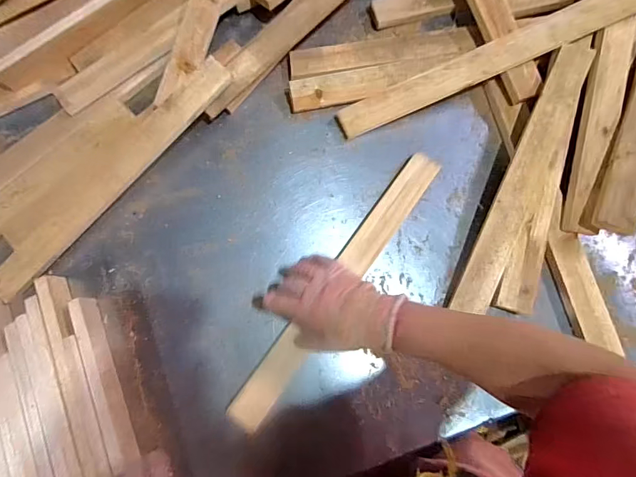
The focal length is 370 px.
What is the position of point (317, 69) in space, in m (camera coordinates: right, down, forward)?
(-0.003, -0.299, 0.660)

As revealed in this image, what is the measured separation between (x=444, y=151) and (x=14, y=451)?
79.3 centimetres

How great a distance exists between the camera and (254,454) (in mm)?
539

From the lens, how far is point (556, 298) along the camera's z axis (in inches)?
24.80

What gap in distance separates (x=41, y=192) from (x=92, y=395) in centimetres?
33.4

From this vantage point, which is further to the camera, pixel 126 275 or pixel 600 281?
pixel 600 281

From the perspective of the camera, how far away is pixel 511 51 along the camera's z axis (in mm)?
634

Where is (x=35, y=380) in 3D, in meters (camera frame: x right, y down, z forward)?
(-0.396, 0.199, 0.492)

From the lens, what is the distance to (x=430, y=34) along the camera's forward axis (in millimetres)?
697

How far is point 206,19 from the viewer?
0.607 m

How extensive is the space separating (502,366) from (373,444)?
280 millimetres

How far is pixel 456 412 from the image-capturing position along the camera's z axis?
58.0 centimetres

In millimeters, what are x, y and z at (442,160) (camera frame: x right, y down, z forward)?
(213, -135, 665)

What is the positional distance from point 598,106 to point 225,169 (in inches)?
24.42

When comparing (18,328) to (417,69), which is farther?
(417,69)

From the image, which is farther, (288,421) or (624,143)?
(624,143)

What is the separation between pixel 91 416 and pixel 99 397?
0.025 metres

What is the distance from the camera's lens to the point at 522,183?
2.016ft

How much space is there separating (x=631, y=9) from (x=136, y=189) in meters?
0.857

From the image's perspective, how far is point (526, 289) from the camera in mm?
601

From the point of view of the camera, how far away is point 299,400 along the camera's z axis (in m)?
0.559
